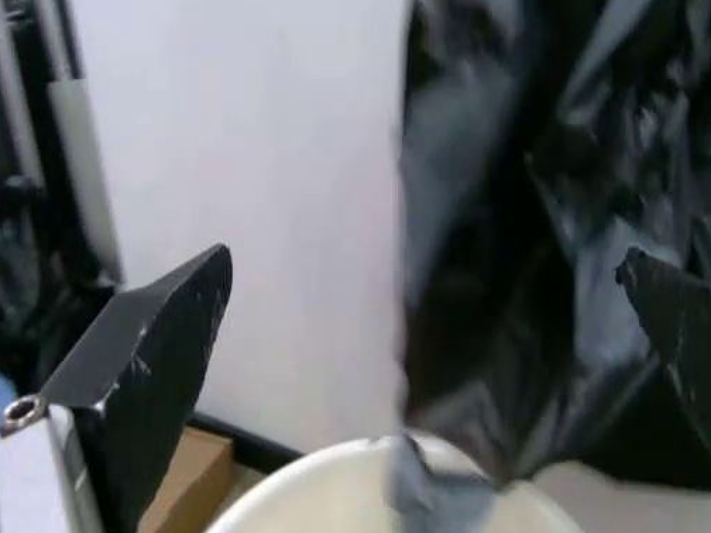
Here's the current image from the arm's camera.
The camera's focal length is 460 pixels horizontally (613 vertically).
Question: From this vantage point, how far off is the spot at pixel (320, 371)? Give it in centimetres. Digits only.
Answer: 63.2

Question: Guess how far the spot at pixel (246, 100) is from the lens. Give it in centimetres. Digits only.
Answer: 58.5

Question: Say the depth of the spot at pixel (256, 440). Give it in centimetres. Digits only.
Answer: 73.9

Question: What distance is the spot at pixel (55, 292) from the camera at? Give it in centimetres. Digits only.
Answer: 101.4

